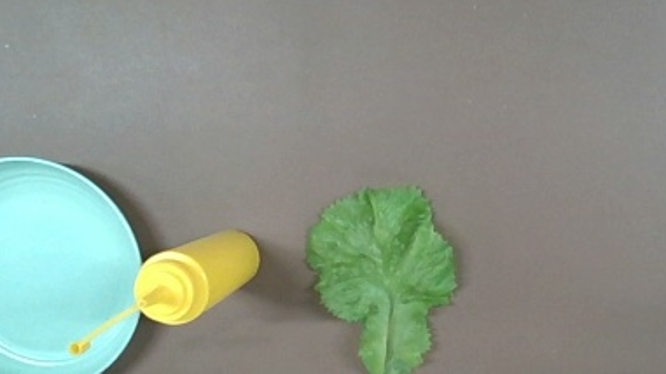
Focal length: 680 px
<question>After rotating the image 360 degrees, does the leaf appear to the left of the yellow bottle at [184, 278]?</question>
<answer>no</answer>
<question>If the yellow bottle at [184, 278] were knocked straight sideways toward the farther of the photo's left and right edges, which edge would it head for, left or right?</question>
<answer>right</answer>
